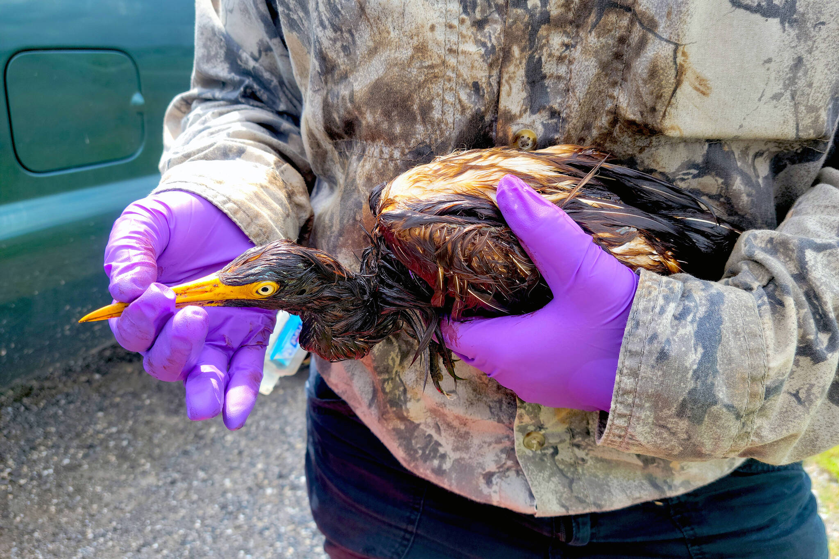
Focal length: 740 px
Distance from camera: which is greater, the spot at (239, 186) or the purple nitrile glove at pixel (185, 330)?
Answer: The spot at (239, 186).
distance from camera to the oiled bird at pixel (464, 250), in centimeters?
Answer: Approximately 42.8 centimetres.
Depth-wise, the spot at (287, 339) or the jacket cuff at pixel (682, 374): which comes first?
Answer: The jacket cuff at pixel (682, 374).
